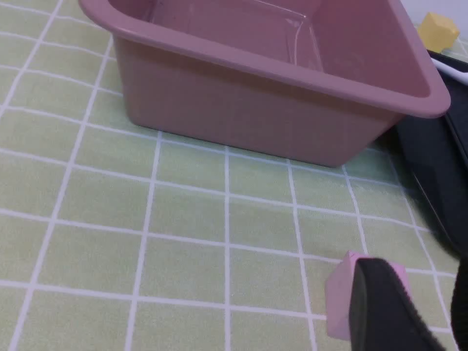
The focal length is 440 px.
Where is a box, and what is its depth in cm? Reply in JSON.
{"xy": [250, 107], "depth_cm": 27.5}
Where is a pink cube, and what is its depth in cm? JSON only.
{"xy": [341, 297], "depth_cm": 24.2}
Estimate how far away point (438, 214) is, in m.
0.316
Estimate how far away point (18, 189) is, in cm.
24.1
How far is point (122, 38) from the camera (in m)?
0.218
